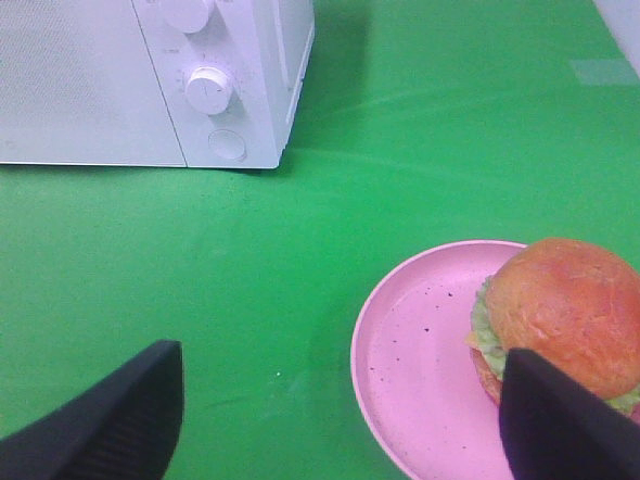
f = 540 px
Q1. Left or right of the claw is the burger seen at 570,315? Tell me briefly.
A1. I'd say right.

Q2. How much reach is still needed along the approach axis to get level with the burger seen at 570,315? A rough figure will do. Tell me briefly.
A2. Looks like 0.17 m.

